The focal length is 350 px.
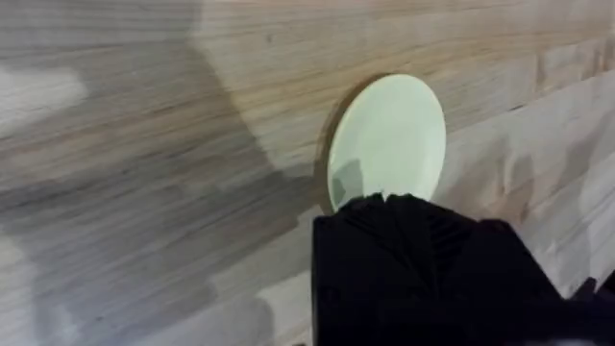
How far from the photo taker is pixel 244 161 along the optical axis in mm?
184

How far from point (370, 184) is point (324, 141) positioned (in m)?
0.05

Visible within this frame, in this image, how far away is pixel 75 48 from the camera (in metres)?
0.13

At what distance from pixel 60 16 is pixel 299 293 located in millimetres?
189

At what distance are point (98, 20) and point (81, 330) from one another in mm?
132

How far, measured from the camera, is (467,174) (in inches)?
12.47

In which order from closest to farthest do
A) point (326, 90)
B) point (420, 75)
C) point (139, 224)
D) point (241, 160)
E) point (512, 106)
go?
point (139, 224)
point (241, 160)
point (326, 90)
point (420, 75)
point (512, 106)

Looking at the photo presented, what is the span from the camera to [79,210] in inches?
5.71

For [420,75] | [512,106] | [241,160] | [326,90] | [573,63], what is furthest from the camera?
[573,63]

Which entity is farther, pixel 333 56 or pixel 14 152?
pixel 333 56

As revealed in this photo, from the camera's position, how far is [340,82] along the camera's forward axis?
0.684 feet

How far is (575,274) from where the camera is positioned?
58.7 centimetres

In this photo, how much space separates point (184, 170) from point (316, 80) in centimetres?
8.8

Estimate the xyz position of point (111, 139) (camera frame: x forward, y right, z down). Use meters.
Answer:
(0.146, -0.080, -0.015)

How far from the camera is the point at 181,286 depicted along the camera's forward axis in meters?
0.18

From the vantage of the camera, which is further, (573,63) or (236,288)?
(573,63)

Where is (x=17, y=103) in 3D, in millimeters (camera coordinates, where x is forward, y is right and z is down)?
(126, -103, -26)

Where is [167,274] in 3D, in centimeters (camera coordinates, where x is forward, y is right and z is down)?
(17.4, -6.8, 4.9)

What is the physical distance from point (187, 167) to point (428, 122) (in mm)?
173

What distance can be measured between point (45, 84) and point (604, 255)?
884 millimetres

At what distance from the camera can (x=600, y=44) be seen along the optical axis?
423 mm

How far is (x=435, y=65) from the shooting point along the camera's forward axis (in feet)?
0.84
